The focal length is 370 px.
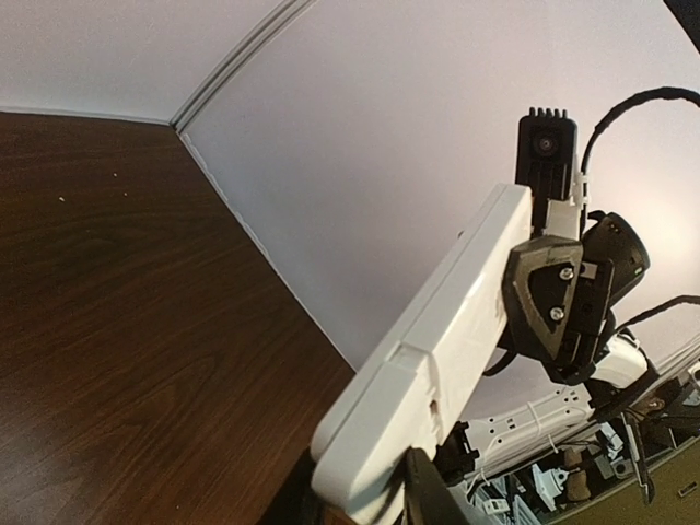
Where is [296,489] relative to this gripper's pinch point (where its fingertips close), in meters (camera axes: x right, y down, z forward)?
(-0.015, -0.006, -0.023)

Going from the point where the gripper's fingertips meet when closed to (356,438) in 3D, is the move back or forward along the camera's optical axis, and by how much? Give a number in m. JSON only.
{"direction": "back", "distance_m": 0.018}

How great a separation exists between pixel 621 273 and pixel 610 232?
0.034 m

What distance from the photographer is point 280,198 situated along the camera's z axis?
67.9 centimetres

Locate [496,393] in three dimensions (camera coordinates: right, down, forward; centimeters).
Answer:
(28.1, 24.6, 69.5)

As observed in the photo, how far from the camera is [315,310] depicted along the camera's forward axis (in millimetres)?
703

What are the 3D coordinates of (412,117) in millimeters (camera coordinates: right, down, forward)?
(93, -271, 599)

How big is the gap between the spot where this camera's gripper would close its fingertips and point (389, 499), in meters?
0.013

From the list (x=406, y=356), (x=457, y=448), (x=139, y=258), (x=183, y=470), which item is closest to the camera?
(x=406, y=356)

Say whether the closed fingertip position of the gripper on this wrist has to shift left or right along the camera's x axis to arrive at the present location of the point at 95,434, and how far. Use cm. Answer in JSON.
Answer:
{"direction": "left", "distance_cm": 22.4}

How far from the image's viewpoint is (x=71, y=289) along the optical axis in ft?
0.957

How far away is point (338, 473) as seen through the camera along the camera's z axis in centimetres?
7.1

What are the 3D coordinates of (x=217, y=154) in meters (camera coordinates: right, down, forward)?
(-0.290, -0.242, 0.688)

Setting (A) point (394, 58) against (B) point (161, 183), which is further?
(A) point (394, 58)

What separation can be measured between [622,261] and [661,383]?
58.2 centimetres

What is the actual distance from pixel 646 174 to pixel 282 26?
29.14 inches

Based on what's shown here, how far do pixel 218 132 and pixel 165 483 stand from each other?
640mm

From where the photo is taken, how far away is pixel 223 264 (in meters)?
0.537

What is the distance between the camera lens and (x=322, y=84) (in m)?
0.617

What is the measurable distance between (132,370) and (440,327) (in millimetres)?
334

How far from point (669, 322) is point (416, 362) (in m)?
0.770

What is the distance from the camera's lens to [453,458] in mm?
449

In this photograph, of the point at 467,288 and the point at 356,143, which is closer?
the point at 467,288

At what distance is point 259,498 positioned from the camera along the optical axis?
1.095 ft

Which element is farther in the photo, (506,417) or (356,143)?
(356,143)

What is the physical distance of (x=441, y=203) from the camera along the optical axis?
2.041 ft

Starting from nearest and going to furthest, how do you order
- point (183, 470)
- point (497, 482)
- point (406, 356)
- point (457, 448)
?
point (406, 356) < point (183, 470) < point (457, 448) < point (497, 482)
